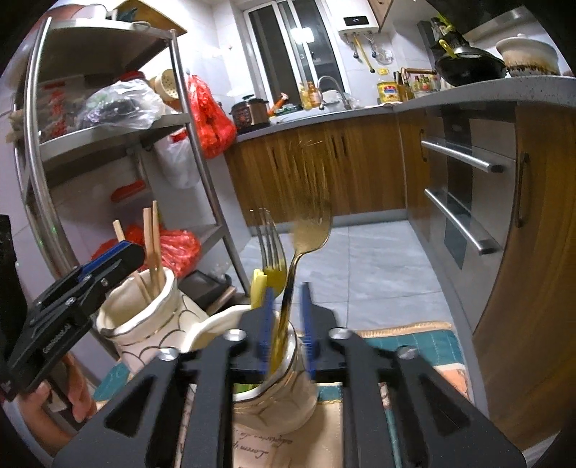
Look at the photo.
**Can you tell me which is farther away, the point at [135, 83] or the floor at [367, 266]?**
The floor at [367, 266]

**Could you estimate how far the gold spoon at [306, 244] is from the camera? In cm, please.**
About 16.7cm

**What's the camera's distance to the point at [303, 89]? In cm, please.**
About 165.0cm

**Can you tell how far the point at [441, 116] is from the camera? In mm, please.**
About 539mm

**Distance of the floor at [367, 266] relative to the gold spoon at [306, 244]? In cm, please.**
About 104.8cm

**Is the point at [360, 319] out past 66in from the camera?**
No

